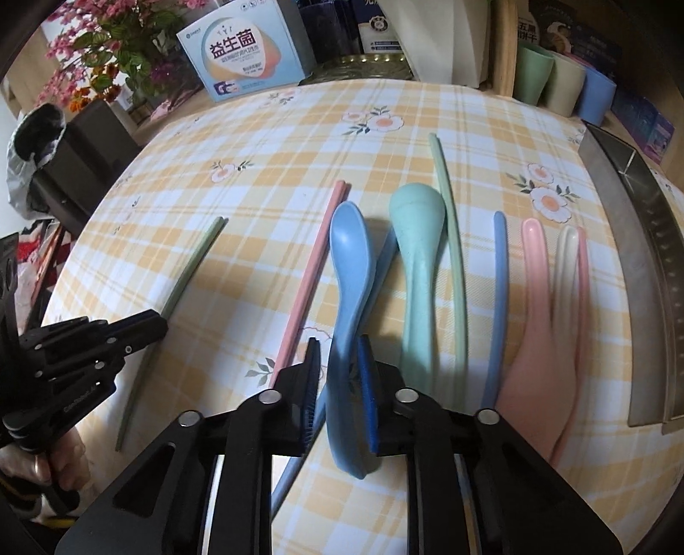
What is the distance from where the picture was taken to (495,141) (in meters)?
0.189

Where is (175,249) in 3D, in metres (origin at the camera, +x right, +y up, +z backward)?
(-0.147, 0.031, -0.207)

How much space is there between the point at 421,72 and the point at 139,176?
48.9 cm

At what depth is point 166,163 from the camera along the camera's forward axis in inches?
12.45

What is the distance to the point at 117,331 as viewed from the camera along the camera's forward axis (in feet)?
0.423

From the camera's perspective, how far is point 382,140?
0.699 feet

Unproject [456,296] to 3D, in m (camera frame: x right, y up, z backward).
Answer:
(0.066, -0.007, -0.135)

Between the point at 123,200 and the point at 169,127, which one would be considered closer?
the point at 123,200

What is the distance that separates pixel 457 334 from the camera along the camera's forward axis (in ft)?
0.414

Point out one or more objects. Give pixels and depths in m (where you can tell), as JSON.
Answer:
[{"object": "blue chopstick", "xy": [498, 277], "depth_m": 0.134}, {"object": "perforated metal tray", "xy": [641, 277]}, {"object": "cream spoon", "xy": [566, 255]}, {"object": "blue spoon", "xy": [350, 255], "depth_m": 0.140}, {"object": "pink chopstick", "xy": [312, 273], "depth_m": 0.163}, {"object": "pink spoon", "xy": [535, 341], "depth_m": 0.107}]

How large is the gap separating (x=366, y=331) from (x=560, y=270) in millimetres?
135

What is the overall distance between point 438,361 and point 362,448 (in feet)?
0.190

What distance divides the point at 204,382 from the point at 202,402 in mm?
13

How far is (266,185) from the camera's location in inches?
8.46

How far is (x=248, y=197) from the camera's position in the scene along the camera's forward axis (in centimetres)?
21.4

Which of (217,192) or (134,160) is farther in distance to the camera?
(134,160)

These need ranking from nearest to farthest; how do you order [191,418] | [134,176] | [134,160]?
[191,418], [134,176], [134,160]

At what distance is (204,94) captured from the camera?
0.595 metres
